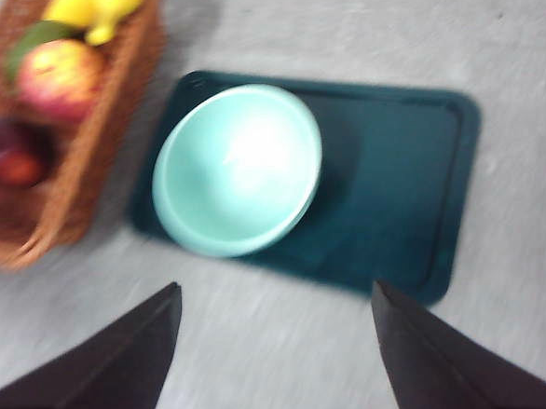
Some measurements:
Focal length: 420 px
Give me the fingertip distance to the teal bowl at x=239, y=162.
23.3 cm
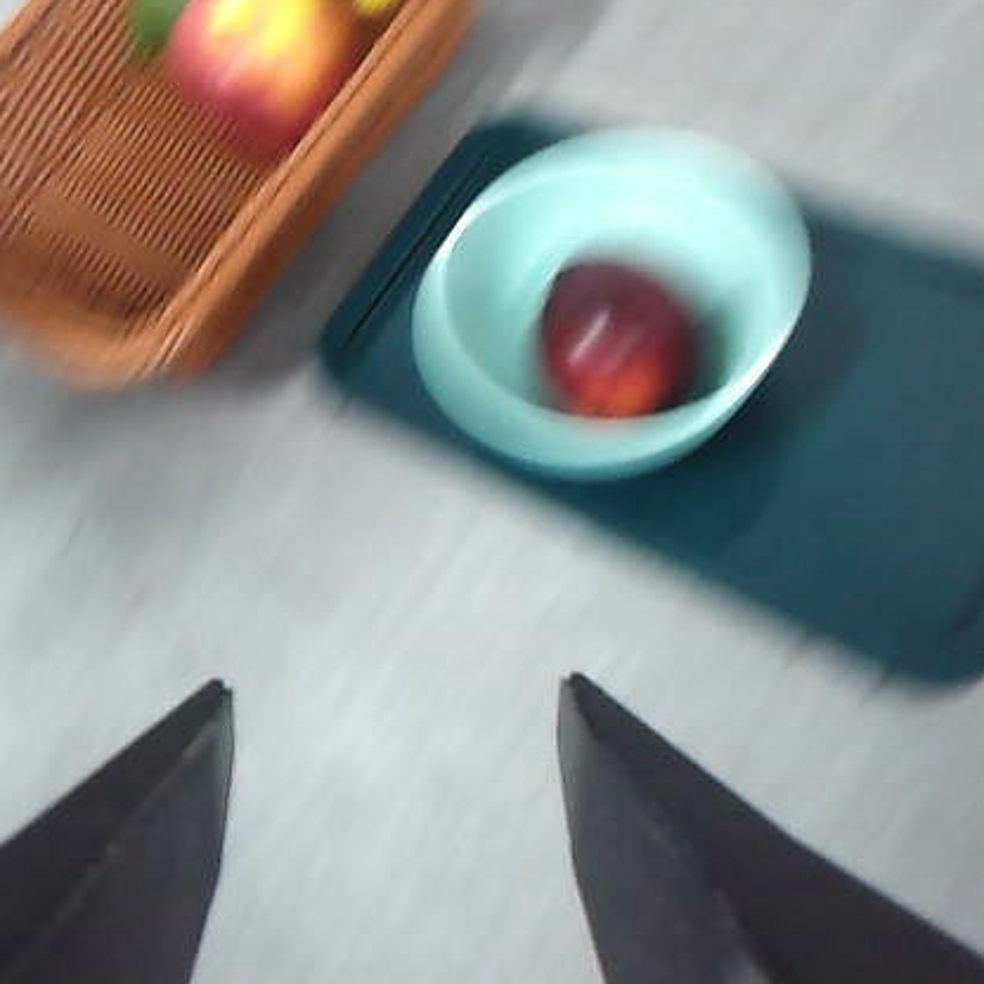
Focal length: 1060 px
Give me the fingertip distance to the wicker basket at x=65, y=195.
44.3 cm
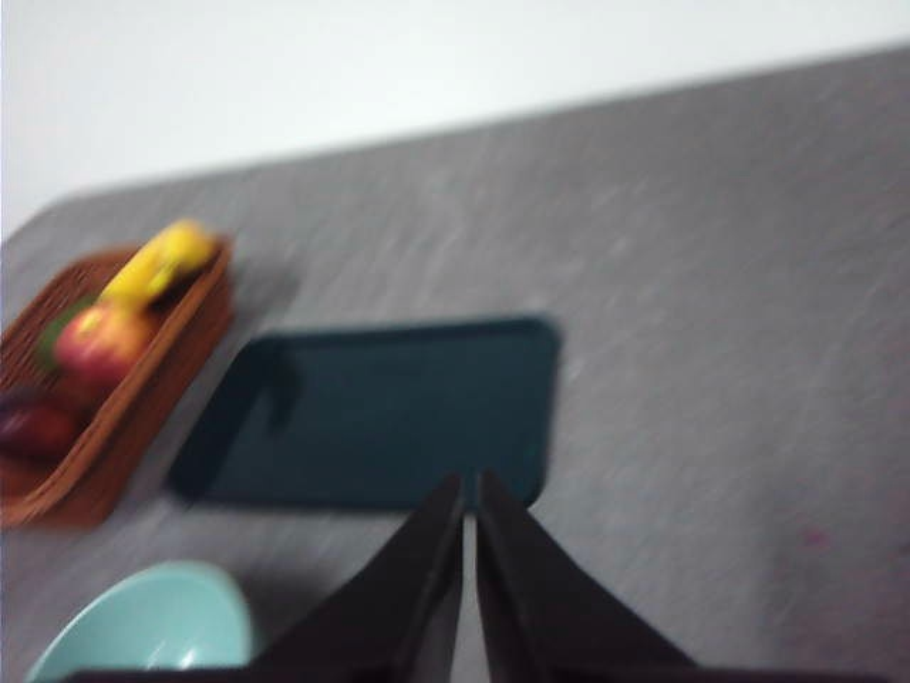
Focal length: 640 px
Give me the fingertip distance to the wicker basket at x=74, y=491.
38.9 cm
